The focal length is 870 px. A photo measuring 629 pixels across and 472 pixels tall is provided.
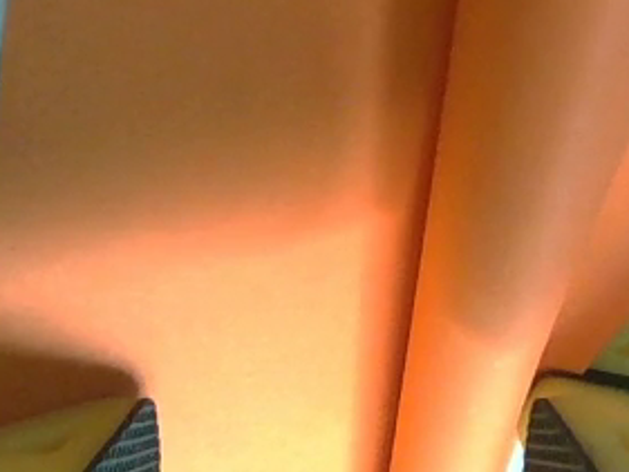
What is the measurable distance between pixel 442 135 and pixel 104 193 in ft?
0.112

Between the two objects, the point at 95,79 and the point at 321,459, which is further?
the point at 321,459

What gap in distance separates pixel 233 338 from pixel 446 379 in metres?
0.028

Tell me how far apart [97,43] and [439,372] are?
0.062 metres

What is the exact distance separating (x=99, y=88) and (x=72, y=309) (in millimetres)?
23

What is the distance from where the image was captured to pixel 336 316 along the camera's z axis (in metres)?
0.103

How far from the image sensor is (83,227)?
73 mm

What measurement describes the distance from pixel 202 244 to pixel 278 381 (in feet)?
0.094

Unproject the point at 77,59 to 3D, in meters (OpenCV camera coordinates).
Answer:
(-0.017, -0.013, 0.062)

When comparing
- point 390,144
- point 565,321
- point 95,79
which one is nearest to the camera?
point 95,79

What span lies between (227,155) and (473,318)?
0.119 feet

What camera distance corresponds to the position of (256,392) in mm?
105

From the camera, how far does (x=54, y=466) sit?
0.249ft

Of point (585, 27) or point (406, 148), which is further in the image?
point (406, 148)

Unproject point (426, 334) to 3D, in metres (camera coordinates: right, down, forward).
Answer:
(0.013, 0.011, 0.105)

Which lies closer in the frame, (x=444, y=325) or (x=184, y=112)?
(x=184, y=112)

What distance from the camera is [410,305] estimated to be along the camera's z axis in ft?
0.358

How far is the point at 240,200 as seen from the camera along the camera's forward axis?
0.268 ft

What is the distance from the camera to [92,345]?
84 mm

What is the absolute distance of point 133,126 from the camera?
0.228 feet

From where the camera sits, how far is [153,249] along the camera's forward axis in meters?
0.080

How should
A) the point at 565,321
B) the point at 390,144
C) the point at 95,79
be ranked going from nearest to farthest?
the point at 95,79, the point at 390,144, the point at 565,321

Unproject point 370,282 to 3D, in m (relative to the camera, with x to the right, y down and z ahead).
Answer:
(0.006, 0.005, 0.102)
